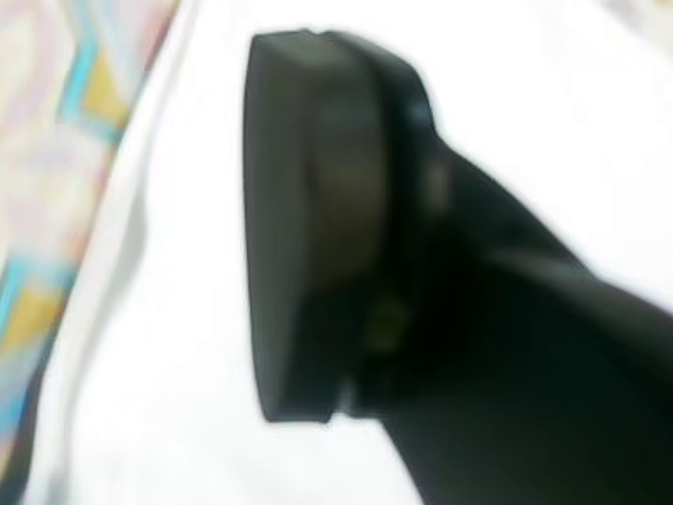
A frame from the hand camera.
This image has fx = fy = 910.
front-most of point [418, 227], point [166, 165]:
point [418, 227]
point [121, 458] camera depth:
21.1 cm
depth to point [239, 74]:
22.8 cm
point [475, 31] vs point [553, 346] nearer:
point [553, 346]
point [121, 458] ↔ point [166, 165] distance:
6.9 cm
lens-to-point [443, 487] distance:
9.4 cm
